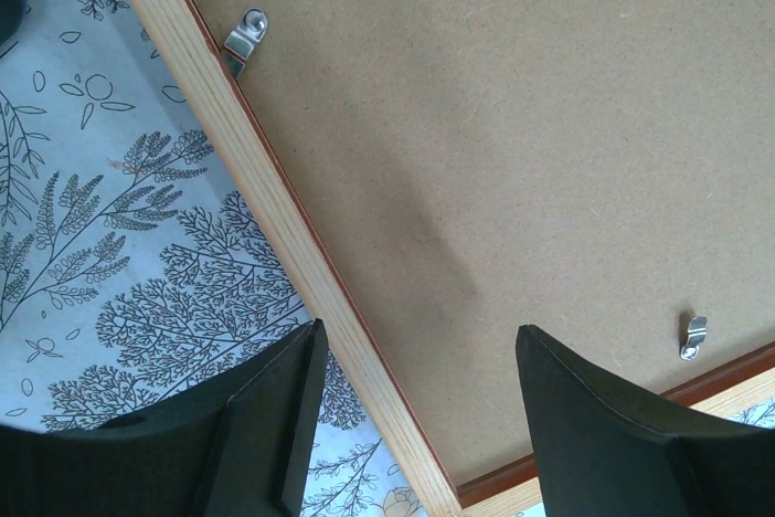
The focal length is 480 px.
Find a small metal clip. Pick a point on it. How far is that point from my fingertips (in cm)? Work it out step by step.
Where the fingertips would meet: pixel (421, 330), depth ≈ 14.9 cm
Small metal clip: pixel (697, 325), depth ≈ 19.6 cm
Forward = object depth - fingertip depth = 19.6 - 14.9 = 4.7 cm
Right of the fingertips ≈ 11.4 cm
Down from the fingertips ≈ 0.4 cm
Total distance = √(forward² + right² + down²) = √(4.7² + 11.4² + 0.4²) = 12.3 cm
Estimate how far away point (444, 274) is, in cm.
17.8
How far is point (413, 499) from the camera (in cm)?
21.6
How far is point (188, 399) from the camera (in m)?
0.085
